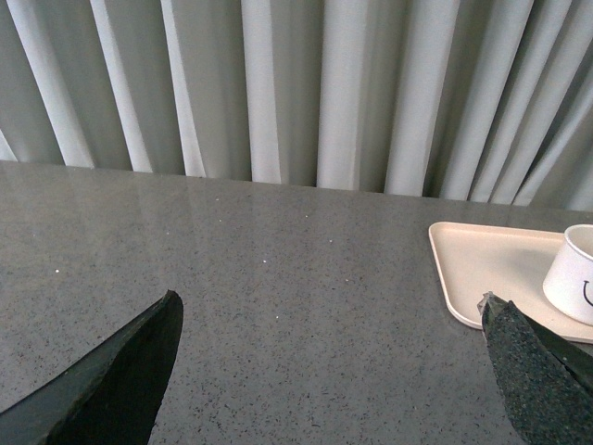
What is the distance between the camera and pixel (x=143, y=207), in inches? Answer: 25.1 in
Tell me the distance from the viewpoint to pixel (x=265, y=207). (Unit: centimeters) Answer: 64.3 cm
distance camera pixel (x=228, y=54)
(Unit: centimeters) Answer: 62.6 cm
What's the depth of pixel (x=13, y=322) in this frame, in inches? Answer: 15.9 in
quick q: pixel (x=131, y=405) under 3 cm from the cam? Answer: No
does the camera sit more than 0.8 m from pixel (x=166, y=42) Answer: No
